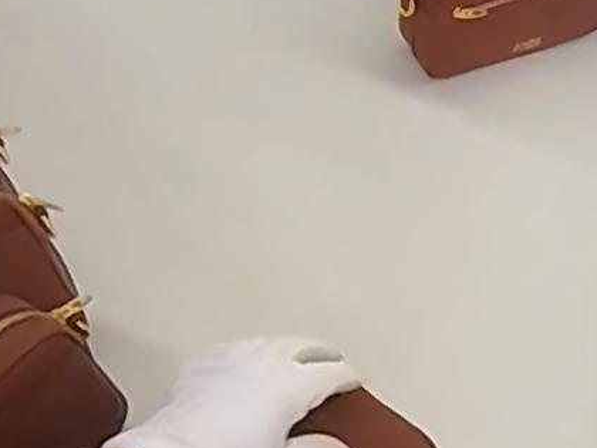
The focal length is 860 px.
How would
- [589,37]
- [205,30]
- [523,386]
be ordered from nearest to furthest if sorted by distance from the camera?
1. [523,386]
2. [589,37]
3. [205,30]

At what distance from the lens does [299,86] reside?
761 millimetres

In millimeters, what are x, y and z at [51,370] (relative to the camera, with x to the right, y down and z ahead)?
(-133, 80, 491)

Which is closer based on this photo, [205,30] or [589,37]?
[589,37]

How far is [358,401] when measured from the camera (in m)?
0.495

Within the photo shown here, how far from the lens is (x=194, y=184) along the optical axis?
0.738 m

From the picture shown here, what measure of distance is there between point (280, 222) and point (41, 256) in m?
0.209

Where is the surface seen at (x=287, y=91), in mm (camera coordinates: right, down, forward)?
(-9, -116, 760)

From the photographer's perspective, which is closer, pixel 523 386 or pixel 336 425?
pixel 336 425

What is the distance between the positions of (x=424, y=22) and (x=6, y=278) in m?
0.361

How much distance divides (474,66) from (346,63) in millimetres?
113

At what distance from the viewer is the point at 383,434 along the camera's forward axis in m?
0.490

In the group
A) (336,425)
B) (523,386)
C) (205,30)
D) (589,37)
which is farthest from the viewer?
(205,30)

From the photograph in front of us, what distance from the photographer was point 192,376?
47.7 cm

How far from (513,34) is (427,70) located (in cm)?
7.7

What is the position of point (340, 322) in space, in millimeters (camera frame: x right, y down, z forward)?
(32, 75, 661)

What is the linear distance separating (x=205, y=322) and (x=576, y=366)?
27.8 cm

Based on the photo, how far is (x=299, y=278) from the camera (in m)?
0.680

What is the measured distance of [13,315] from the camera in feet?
1.626

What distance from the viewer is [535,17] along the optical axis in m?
0.688

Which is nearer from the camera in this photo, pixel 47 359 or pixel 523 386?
pixel 47 359

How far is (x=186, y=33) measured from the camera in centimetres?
82.2

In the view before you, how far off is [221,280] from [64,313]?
18.1cm
